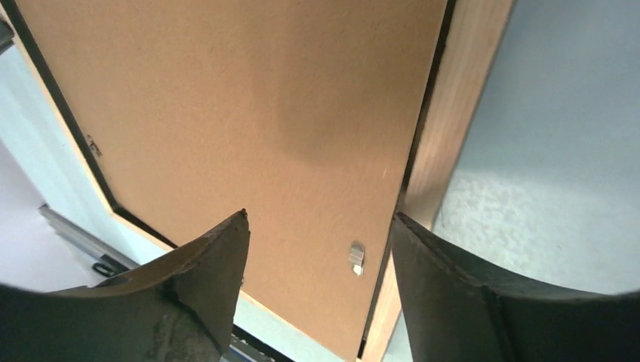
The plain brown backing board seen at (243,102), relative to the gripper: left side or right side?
left
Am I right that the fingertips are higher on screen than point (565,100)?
no
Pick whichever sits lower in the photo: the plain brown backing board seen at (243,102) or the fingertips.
the fingertips
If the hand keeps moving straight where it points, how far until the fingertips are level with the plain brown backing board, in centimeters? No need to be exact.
6
